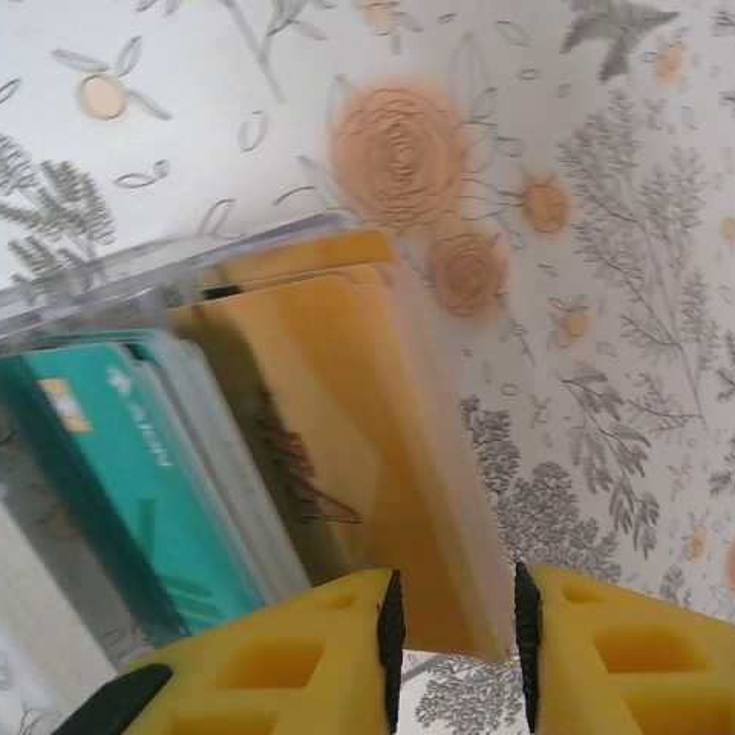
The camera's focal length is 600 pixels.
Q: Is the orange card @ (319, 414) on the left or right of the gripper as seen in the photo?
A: I'd say left.
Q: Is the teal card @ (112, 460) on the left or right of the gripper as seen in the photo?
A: I'd say left.
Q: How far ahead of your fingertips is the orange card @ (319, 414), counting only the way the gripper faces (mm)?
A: 26 mm or so.
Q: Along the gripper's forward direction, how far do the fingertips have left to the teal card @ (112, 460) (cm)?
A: Estimated 1.6 cm.
